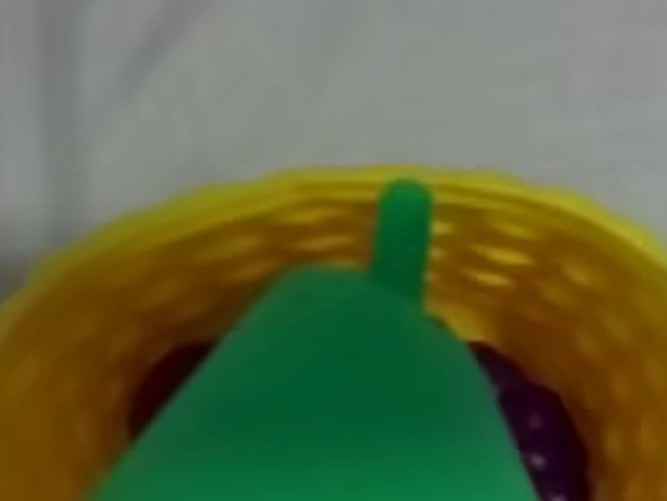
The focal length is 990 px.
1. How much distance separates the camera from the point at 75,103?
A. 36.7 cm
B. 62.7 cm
A
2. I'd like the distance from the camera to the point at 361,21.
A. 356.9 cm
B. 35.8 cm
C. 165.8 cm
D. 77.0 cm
B
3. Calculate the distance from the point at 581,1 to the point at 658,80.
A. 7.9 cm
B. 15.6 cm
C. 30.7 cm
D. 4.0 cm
D
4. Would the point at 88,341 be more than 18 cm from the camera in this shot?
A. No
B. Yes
B
